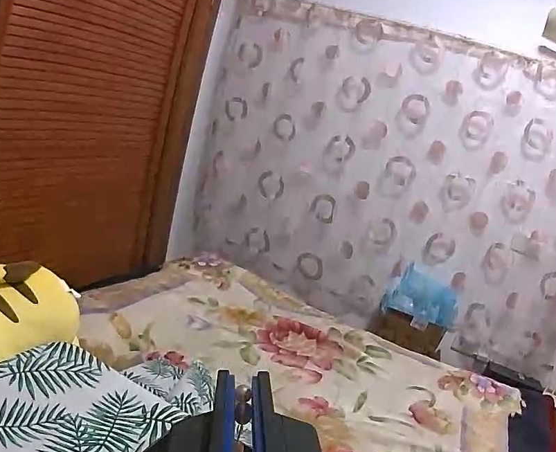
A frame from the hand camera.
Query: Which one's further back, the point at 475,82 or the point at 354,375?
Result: The point at 475,82 sits farther back.
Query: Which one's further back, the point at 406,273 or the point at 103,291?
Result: The point at 406,273 sits farther back.
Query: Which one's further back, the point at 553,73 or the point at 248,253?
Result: The point at 248,253 sits farther back.
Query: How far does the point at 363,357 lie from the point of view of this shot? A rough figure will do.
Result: It's about 1.3 meters away.
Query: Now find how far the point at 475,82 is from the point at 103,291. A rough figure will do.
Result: Roughly 1.9 meters.
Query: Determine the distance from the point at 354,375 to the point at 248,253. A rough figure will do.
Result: Somewhere around 1.3 meters.
